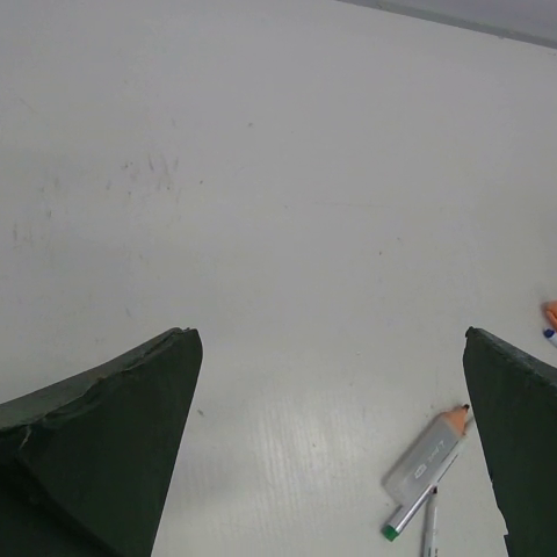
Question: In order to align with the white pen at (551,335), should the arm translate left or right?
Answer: right

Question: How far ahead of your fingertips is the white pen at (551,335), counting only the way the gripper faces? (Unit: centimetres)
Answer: 17 centimeters

